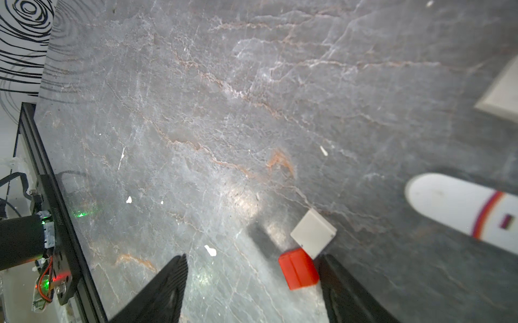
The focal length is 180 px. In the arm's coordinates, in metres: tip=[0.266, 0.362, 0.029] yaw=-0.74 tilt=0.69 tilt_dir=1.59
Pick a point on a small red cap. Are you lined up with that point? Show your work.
Small red cap: at (298, 269)
Going straight down, the gripper lands at: (270, 248)
Offset right in the picture ≈ 0.020 m
Offset up in the picture ≈ -0.004 m
Picture right, in the arm's axes = (cos(yaw), sin(yaw)) = (cos(-0.74), sin(-0.74)) = (0.738, -0.674)
Picture up, in the arm's axes = (-sin(yaw), cos(yaw)) = (0.674, 0.738)
Move = offset right × picture right + offset up × picture up = 0.020 × (0.738, -0.674) + (-0.004) × (0.674, 0.738) = (0.012, -0.016) m
New position = tip + move = (0.266, 0.362) + (0.012, -0.016) = (0.278, 0.346) m
Distance to move = √(0.012² + (-0.016)²) = 0.02000 m
Lined up (within 0.02 m)? 0.02000 ≥ 0.02, so no
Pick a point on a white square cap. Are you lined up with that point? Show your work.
White square cap: at (313, 233)
Going straight down, the gripper lands at: (270, 248)
Offset right in the picture ≈ 0.027 m
Offset up in the picture ≈ 0.014 m
Picture right, in the arm's axes = (cos(yaw), sin(yaw)) = (cos(-0.74), sin(-0.74)) = (0.738, -0.674)
Picture up, in the arm's axes = (-sin(yaw), cos(yaw)) = (0.674, 0.738)
Move = offset right × picture right + offset up × picture up = 0.027 × (0.738, -0.674) + 0.014 × (0.674, 0.738) = (0.029, -0.008) m
New position = tip + move = (0.266, 0.362) + (0.029, -0.008) = (0.295, 0.354) m
Distance to move = √(0.029² + (-0.008)²) = 0.030 m
Lined up (within 0.02 m)? 0.030 ≥ 0.02, so no
